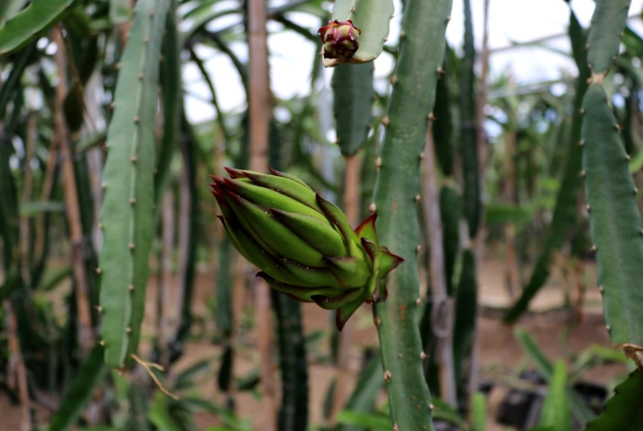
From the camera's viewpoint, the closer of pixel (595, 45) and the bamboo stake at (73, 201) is pixel (595, 45).
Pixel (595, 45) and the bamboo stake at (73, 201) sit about 53 in from each other.
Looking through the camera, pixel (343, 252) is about 38 in away.
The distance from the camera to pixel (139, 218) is 47 in.
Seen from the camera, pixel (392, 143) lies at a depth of 44 in.
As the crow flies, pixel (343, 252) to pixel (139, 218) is 15 in.
